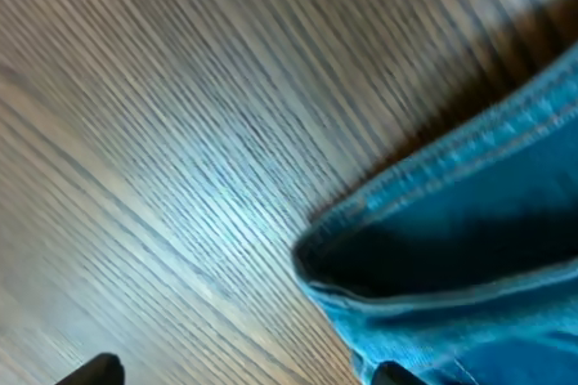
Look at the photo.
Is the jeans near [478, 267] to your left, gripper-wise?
no
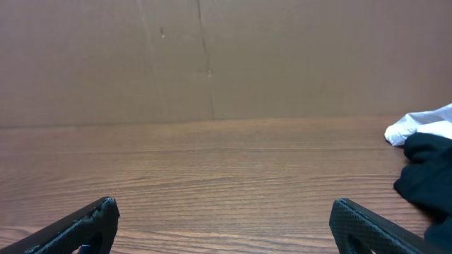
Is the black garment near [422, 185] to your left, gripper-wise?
no
